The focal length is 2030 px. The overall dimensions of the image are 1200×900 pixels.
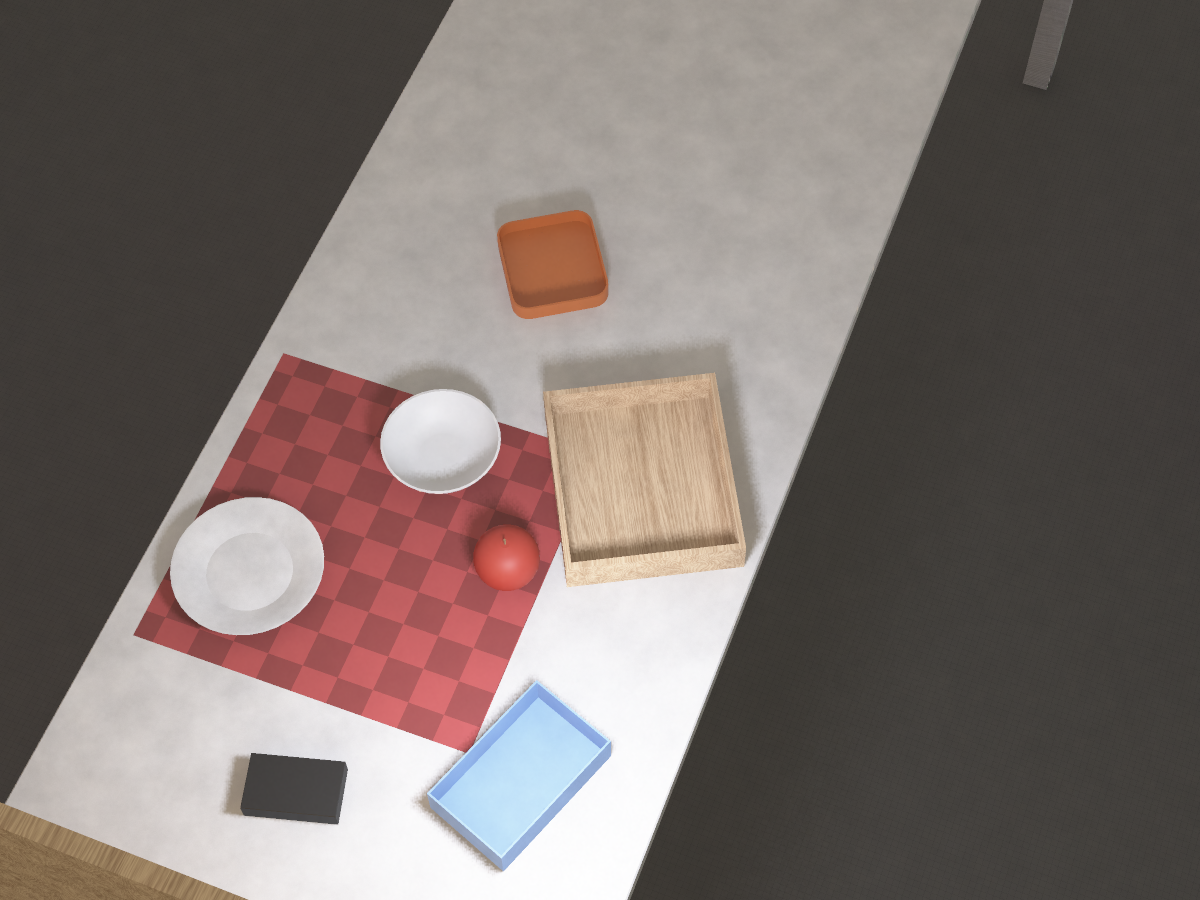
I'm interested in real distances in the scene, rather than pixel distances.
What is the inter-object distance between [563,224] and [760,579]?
913 mm

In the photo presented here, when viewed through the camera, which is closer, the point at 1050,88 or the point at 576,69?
the point at 576,69

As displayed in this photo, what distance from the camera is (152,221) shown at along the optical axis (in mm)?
3727

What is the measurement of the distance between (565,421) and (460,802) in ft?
1.663

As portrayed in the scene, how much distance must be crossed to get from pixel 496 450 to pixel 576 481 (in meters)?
0.105

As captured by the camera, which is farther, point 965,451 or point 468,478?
point 965,451

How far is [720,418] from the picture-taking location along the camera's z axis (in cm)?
245.8

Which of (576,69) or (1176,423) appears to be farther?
(1176,423)

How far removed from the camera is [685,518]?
2442 mm

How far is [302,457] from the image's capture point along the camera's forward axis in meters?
2.494

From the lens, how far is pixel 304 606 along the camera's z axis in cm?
237.1

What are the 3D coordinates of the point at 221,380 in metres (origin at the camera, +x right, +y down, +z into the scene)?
(-0.664, -0.122, 3.555)

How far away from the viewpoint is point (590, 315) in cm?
259.3

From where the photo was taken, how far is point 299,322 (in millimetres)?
2593

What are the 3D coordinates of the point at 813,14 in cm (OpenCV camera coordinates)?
(29.9, -61.0, 283.8)

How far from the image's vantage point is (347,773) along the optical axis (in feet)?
7.513

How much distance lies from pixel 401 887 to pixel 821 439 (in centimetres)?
147.8
